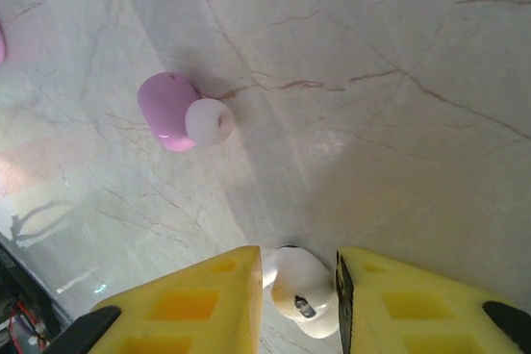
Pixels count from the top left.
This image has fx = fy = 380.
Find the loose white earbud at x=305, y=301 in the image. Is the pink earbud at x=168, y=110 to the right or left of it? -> left
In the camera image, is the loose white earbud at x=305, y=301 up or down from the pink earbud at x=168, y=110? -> down
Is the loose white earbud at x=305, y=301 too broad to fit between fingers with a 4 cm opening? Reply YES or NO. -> NO
